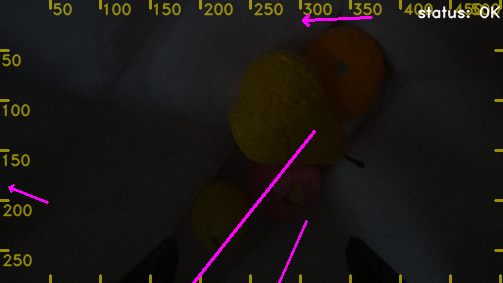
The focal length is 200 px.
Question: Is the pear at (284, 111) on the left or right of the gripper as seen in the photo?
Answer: Right

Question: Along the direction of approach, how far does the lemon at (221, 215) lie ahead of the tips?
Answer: Around 5.8 cm

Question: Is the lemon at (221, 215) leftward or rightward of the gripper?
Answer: Left

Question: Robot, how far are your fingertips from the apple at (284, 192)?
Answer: Around 5.6 cm

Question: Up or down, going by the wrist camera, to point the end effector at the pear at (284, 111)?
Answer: Up

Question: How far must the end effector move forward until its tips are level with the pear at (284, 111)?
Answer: Around 3.8 cm

